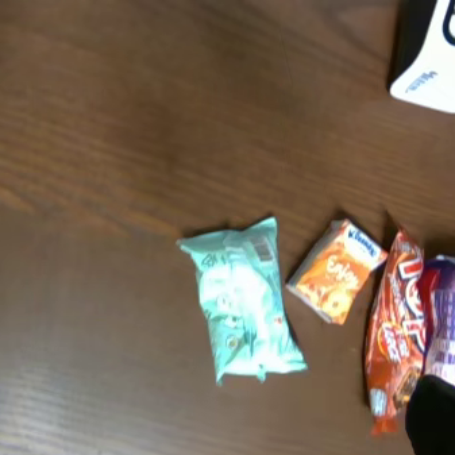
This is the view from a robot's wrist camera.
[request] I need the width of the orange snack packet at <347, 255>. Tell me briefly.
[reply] Probably around 48 millimetres.
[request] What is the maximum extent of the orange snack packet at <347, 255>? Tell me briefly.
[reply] 74 millimetres, roughly.
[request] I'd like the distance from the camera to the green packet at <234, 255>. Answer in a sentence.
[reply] The depth is 344 millimetres.
